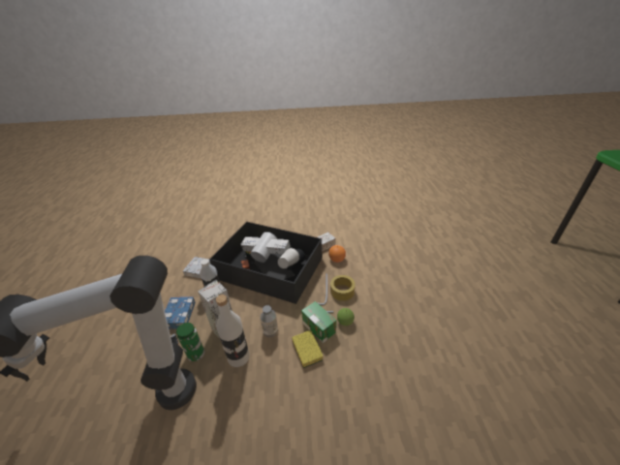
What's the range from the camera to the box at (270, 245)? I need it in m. 1.35
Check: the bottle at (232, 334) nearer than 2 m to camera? Yes
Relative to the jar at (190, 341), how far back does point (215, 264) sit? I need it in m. 0.32
